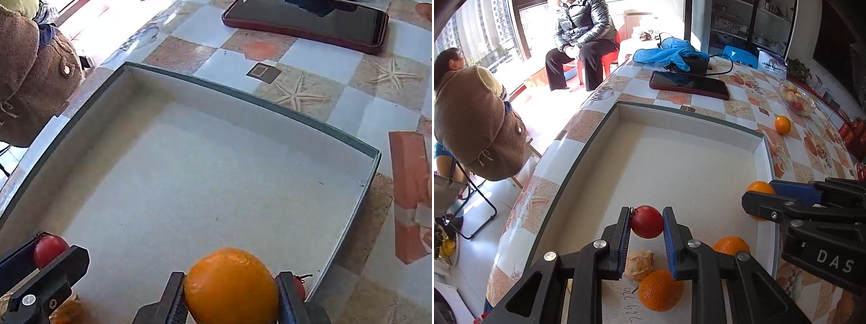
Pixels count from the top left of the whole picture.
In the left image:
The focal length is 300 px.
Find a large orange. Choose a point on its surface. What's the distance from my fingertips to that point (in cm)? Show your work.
Where the fingertips would meet: pixel (234, 285), depth ≈ 12.9 cm
Large orange: pixel (231, 297), depth ≈ 10.1 cm
Forward = object depth - fingertip depth = 10.1 - 12.9 = -2.8 cm
Right of the fingertips ≈ -0.1 cm
Down from the fingertips ≈ -0.4 cm
Total distance = √(forward² + right² + down²) = √((-2.8)² + (-0.1)² + (-0.4)²) = 2.8 cm
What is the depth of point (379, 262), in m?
0.153
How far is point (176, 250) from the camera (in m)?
0.178
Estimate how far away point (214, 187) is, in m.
0.190
